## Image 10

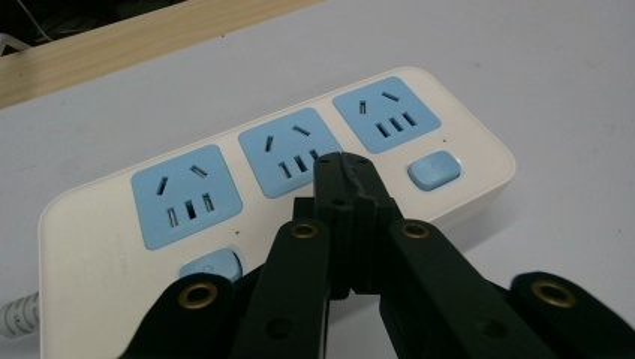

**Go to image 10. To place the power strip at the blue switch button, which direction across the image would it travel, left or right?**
Right.

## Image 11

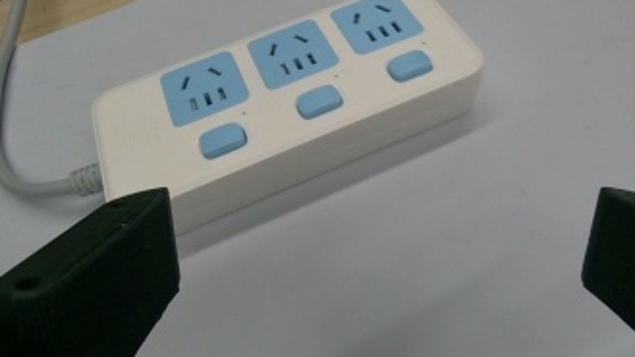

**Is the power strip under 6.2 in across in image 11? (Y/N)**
Y.

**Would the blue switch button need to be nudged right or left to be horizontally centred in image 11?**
Right.

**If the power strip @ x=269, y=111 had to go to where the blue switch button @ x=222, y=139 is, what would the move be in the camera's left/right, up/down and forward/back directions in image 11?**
Left: 0.7 in / down: 0.5 in / back: 0.3 in.

